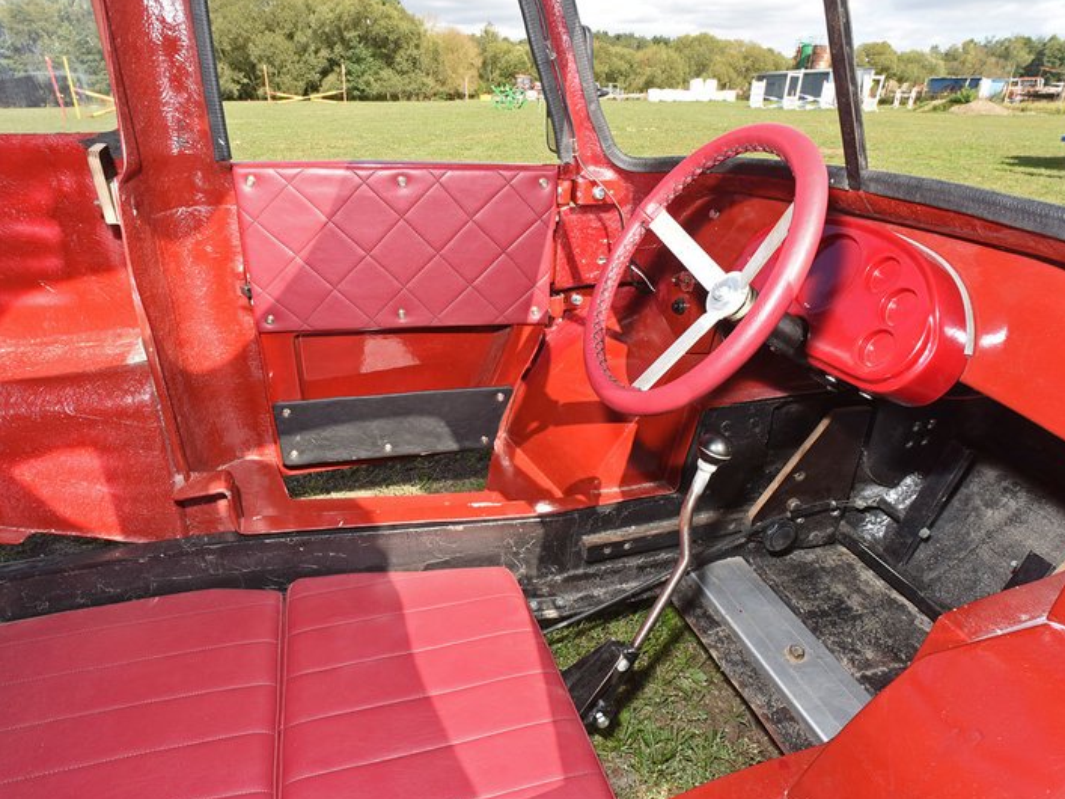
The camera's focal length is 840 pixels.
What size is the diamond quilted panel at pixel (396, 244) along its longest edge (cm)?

47.8 centimeters

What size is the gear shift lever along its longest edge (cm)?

37.9 centimeters

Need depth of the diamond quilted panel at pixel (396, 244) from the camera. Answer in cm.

130.1 centimeters

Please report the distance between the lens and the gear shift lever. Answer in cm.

101.4 centimeters

